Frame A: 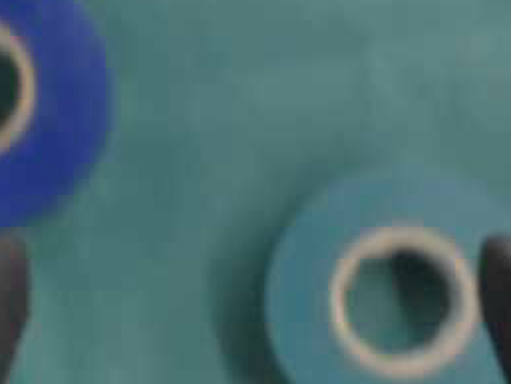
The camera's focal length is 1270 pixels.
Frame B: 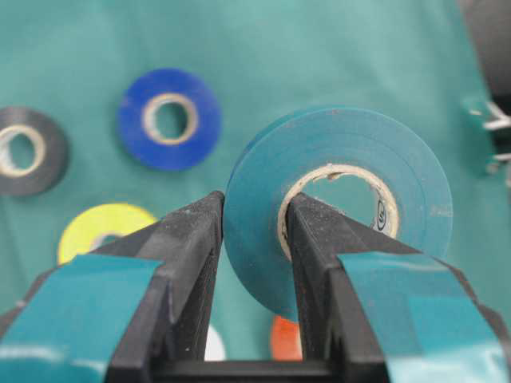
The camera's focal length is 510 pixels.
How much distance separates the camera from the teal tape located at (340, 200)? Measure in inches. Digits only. 15.6
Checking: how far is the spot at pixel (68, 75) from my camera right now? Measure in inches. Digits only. 15.6
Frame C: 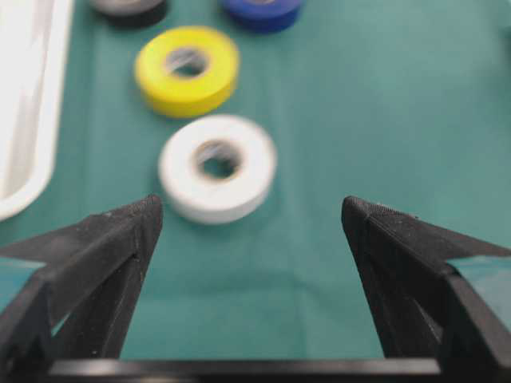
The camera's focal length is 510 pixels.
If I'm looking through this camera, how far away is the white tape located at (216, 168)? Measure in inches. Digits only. 14.6
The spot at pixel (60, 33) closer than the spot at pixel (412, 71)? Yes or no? yes
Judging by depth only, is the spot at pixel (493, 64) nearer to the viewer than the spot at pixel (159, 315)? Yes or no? no
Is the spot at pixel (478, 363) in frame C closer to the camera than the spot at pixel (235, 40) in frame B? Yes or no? yes
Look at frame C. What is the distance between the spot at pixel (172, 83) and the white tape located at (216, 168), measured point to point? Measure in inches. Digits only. 3.0
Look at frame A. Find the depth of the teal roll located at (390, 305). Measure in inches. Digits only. 13.6
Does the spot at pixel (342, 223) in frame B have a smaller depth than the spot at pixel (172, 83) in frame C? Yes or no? yes
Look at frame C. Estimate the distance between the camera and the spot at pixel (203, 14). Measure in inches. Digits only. 18.0
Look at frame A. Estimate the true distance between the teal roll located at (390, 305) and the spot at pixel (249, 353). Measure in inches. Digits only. 1.6
